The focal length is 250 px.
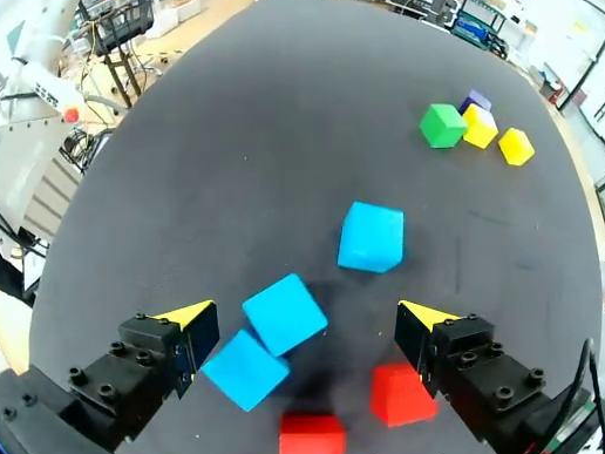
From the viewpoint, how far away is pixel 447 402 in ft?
0.364

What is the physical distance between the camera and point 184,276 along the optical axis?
0.459ft

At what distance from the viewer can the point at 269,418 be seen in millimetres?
110

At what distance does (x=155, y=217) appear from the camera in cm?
15.3

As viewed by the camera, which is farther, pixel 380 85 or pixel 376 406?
pixel 380 85

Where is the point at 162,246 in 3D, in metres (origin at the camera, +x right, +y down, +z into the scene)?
(-0.093, 0.014, 0.146)

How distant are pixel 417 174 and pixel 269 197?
117mm

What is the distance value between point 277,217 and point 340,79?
169mm

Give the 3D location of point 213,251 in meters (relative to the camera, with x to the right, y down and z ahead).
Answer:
(-0.055, 0.015, 0.147)

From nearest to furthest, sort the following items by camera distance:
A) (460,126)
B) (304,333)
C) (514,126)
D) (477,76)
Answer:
(304,333) < (460,126) < (514,126) < (477,76)

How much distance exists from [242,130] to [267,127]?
2.1 centimetres

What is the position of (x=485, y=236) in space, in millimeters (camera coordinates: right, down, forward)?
(147, 9, 160)

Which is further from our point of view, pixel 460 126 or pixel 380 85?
pixel 380 85

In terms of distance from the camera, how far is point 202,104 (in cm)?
19.9

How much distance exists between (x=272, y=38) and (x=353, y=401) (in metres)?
0.385

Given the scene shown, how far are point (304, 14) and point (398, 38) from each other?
6.34 inches

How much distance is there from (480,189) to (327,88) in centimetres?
17.3

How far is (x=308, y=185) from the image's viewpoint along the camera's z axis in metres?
0.168

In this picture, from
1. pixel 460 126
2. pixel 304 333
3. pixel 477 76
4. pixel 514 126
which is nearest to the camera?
pixel 304 333

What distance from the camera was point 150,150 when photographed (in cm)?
17.6

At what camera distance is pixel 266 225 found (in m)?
0.156

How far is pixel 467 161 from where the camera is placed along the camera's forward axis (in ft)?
0.624

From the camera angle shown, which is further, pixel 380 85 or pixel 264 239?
pixel 380 85
